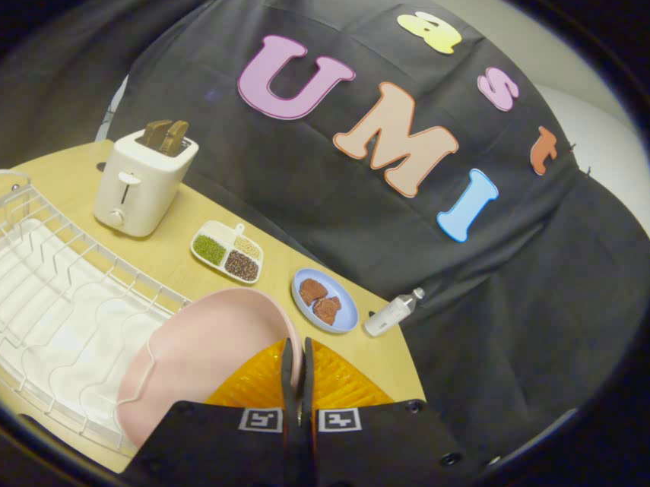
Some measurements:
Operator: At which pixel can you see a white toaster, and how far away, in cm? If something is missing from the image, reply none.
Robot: (142, 184), 30 centimeters
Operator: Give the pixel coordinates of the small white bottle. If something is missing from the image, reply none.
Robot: (391, 312)
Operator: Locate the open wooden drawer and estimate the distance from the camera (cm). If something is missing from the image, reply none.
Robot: none
